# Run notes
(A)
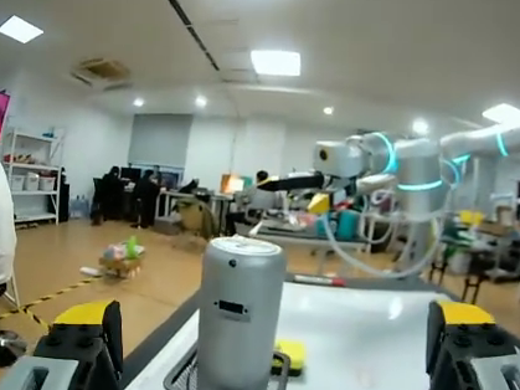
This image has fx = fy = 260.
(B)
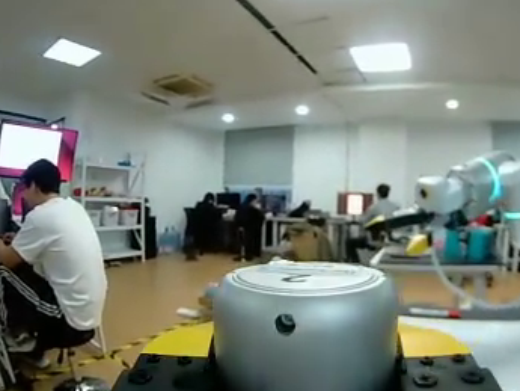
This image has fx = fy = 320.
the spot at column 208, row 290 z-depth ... 2.70 m.
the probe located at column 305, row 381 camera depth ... 0.07 m.
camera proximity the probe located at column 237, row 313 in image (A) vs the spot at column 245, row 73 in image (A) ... The probe located at column 237, row 313 in image (A).
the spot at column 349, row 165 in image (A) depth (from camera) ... 0.49 m.
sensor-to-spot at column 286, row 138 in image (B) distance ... 5.49 m.
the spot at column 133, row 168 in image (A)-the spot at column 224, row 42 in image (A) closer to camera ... The spot at column 224, row 42 in image (A).
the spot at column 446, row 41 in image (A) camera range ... 1.77 m.
